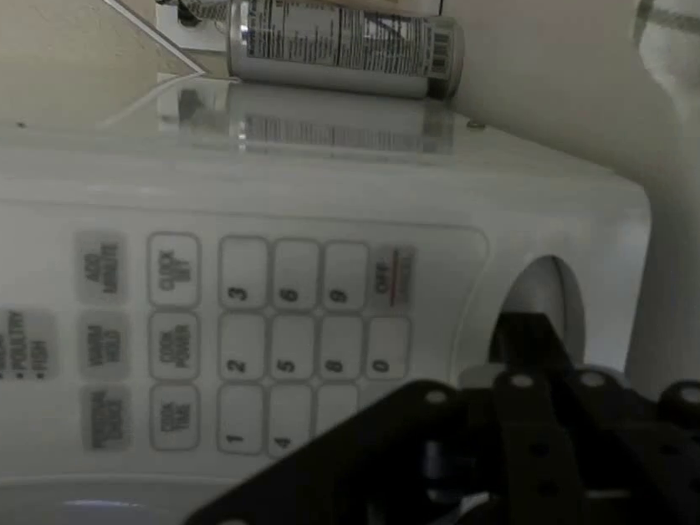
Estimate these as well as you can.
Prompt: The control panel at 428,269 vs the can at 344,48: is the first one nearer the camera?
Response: Yes.

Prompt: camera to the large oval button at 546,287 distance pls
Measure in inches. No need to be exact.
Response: About 6 in.

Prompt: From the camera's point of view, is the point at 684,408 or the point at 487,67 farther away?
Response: The point at 487,67.

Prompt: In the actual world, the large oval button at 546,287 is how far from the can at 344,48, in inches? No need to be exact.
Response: About 13 in.

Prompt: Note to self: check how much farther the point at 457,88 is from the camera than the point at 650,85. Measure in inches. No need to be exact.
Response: About 10 in.

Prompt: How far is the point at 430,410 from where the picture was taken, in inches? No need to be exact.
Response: About 4 in.

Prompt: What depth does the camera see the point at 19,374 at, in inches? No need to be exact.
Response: About 6 in.

